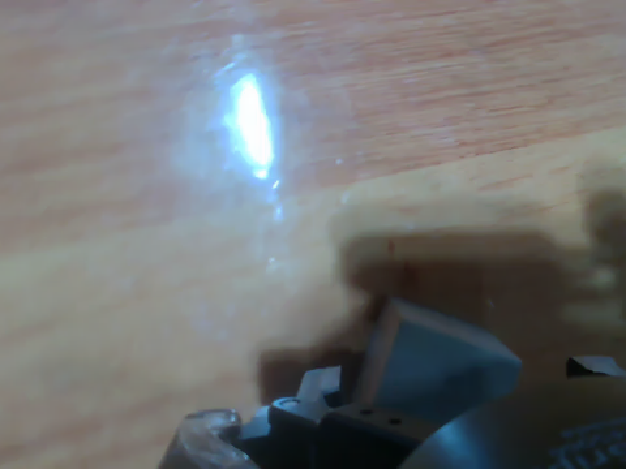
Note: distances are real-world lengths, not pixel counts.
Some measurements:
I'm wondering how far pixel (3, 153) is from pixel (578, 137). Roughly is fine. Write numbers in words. nine inches
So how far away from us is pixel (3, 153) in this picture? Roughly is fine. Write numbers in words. ten inches
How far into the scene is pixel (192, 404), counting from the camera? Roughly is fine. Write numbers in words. ten inches
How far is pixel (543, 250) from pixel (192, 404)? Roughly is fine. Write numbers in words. six inches
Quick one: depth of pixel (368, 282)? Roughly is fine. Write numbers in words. ten inches
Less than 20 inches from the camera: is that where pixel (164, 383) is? yes
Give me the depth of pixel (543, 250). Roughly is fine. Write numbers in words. ten inches
